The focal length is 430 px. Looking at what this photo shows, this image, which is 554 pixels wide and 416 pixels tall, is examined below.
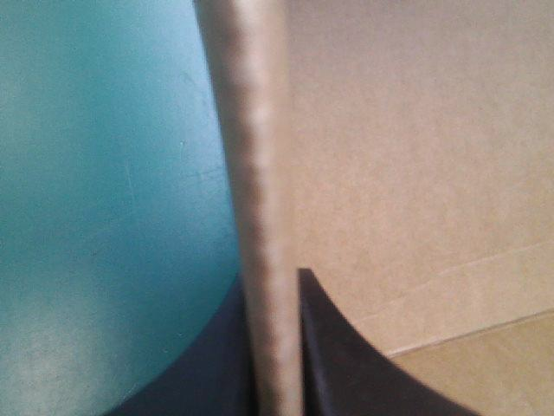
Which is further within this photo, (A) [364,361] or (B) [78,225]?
(B) [78,225]

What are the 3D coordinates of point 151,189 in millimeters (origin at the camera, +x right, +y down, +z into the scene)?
(-89, 2, 312)

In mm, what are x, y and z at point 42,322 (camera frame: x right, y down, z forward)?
(-154, 91, 288)

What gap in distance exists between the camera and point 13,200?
0.303 metres

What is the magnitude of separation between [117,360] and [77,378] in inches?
1.05

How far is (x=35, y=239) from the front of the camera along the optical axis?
29.8 cm

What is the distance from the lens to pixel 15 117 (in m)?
0.315

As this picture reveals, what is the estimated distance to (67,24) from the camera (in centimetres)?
33.2

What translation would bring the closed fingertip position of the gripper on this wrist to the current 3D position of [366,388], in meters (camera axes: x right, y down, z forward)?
(0.012, -0.002, -0.056)

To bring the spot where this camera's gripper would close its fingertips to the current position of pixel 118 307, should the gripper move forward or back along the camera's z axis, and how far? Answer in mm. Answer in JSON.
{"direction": "forward", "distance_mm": 174}

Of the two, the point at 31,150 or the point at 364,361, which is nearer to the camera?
the point at 364,361

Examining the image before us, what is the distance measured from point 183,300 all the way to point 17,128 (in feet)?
0.568

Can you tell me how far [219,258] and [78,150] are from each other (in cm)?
13.0

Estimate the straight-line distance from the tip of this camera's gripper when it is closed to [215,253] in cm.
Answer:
19.2

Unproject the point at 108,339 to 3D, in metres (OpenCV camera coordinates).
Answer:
(-0.111, 0.102, 0.289)

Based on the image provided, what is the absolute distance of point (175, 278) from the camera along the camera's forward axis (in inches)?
11.84

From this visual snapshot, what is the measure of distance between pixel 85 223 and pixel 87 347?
0.083 m

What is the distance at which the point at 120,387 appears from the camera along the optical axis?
28.4cm

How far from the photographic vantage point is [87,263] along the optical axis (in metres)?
0.298

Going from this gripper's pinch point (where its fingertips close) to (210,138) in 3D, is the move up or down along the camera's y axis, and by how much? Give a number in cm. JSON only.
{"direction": "up", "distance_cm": 6.8}

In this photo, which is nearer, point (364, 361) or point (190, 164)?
point (364, 361)

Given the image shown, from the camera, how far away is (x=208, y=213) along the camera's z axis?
31.2 centimetres

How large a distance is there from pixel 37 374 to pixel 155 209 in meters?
0.129

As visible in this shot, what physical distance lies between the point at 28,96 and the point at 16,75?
0.062ft

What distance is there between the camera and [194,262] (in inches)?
11.97
